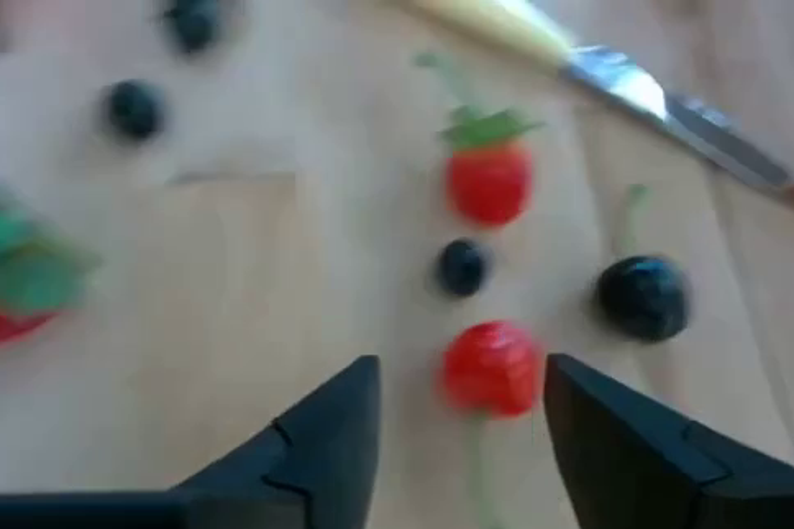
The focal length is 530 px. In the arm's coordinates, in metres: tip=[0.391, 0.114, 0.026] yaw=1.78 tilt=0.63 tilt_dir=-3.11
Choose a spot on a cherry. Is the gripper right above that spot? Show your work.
Cherry: pixel (491, 365)
Where the gripper would land: (446, 394)
Error right in the image ≈ 0.009 m
Error up in the image ≈ 0.006 m
Image right, in the arm's axes = (cos(yaw), sin(yaw)) = (cos(1.78), sin(1.78)) = (-0.208, 0.978)
Image up, in the arm's axes = (-sin(yaw), cos(yaw)) = (-0.978, -0.208)
Move = error right × image right + error up × image up = 0.009 × (-0.208, 0.978) + 0.006 × (-0.978, -0.208) = (-0.008, 0.008) m
New position = tip + move = (0.391, 0.114) + (-0.008, 0.008) = (0.383, 0.122) m
Distance to move = √((-0.008)² + 0.008²) = 0.011 m
Lined up (within 0.02 m)? 0.011 < 0.02, so yes
